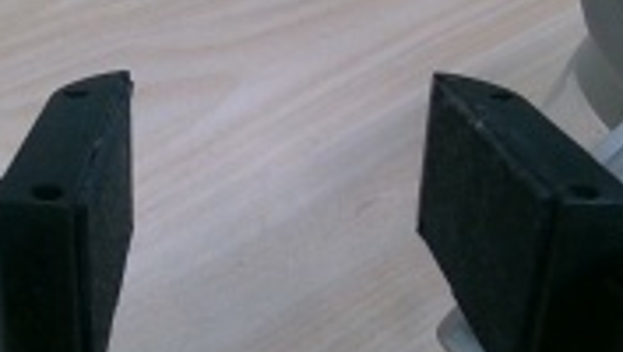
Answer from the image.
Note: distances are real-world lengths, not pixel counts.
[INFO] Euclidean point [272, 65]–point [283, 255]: 7.0 cm
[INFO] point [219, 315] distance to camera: 19.9 cm
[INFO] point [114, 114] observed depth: 10.3 cm
